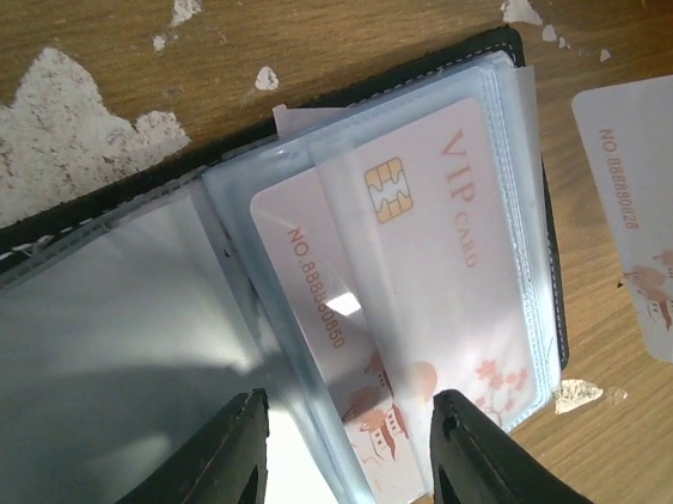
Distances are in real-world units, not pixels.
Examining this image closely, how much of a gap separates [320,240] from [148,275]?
0.03m

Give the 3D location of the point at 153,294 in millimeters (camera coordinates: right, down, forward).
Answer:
(-31, 7, 80)

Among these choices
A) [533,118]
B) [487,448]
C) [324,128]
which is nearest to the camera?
[487,448]

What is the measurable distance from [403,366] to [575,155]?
8.1cm

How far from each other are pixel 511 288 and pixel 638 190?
3.5 cm

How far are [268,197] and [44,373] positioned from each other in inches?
1.85

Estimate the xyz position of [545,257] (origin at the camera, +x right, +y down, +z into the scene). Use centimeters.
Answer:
(5.5, 0.1, 12.1)

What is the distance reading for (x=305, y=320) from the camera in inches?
3.58

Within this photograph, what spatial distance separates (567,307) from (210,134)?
12.1 centimetres

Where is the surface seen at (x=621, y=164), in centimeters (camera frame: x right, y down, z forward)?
(6.1, -1.9, 9.8)

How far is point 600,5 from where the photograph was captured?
125mm

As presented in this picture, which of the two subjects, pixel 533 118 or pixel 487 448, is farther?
pixel 533 118

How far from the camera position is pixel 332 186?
8.7 cm

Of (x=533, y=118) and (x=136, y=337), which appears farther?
(x=533, y=118)

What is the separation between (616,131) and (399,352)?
64 mm

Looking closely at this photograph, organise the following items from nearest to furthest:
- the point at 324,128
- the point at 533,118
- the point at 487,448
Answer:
the point at 487,448
the point at 324,128
the point at 533,118

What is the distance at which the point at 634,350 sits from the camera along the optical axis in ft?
0.56

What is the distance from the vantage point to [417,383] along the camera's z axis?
10.8 centimetres

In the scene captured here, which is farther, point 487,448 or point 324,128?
point 324,128

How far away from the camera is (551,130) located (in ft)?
0.42

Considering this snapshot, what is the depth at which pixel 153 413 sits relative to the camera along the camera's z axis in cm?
8.6

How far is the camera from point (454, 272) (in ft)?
0.35

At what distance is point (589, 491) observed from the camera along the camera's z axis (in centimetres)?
18.1
